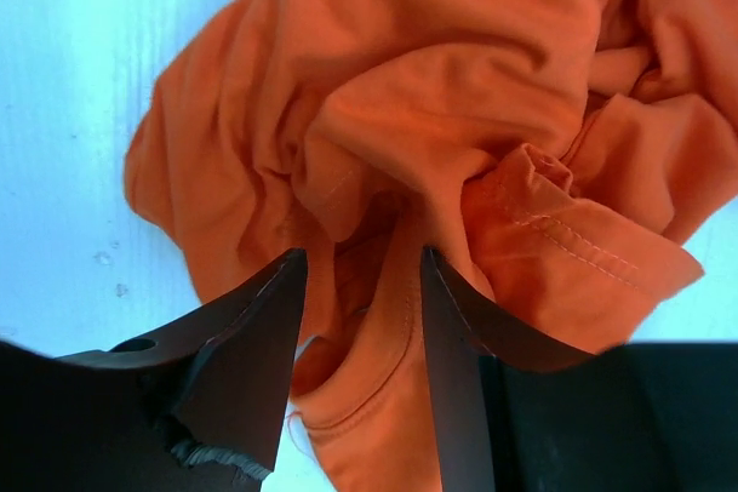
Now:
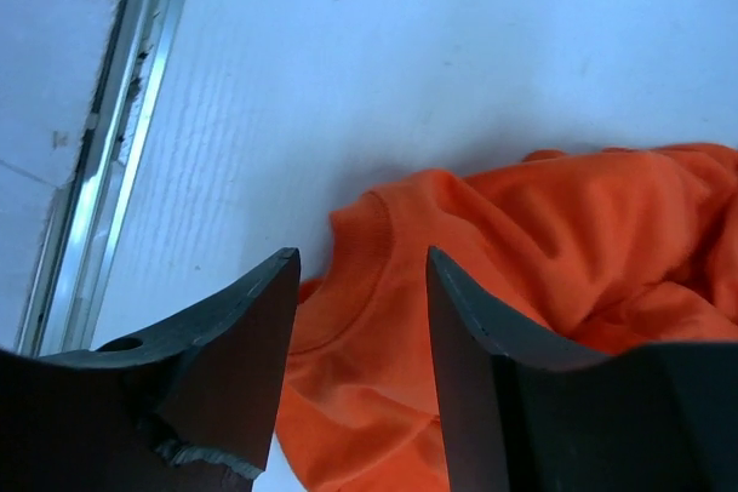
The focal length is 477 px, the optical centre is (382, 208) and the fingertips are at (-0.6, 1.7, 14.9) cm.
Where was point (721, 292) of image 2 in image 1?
[663, 36]
